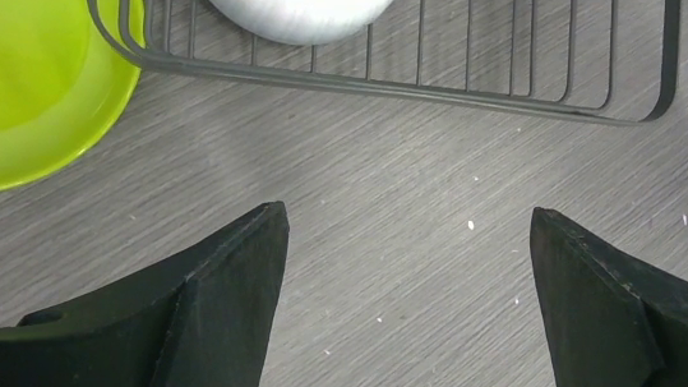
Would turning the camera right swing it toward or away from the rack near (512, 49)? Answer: toward
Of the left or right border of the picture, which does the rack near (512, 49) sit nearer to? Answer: right
